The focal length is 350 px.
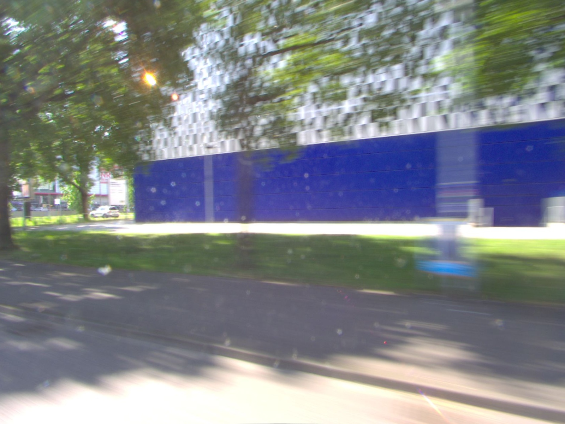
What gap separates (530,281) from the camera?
610cm

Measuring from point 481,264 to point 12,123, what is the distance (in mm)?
15002

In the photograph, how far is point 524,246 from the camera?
9.98m

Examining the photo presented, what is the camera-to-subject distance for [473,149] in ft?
60.4

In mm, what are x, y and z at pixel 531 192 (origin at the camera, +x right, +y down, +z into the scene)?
(12343, -919, 17385)

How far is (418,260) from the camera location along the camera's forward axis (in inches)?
336

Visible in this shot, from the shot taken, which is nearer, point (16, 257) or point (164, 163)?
point (16, 257)

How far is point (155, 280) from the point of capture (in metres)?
7.30

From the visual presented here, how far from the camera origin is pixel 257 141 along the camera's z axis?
11.7 m

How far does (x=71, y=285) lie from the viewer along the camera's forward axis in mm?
7065

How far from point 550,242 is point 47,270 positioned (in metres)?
14.0

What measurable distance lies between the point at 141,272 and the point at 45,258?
174 inches

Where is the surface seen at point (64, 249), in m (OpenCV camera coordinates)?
(-7.64, 1.25, 12.02)

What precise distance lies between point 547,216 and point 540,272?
40.9ft

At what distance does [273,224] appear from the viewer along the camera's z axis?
72.2 ft

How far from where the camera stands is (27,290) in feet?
21.7

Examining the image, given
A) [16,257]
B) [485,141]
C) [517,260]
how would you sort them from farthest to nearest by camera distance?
[485,141] > [16,257] > [517,260]

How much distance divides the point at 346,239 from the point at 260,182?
12.5 metres

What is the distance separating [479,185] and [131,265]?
17223mm

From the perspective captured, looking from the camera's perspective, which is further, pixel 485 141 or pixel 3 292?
pixel 485 141

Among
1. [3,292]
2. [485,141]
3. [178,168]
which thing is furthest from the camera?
[178,168]

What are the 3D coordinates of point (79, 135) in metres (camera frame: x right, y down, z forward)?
(-8.93, -3.23, 15.17)

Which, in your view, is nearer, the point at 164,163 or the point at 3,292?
the point at 3,292
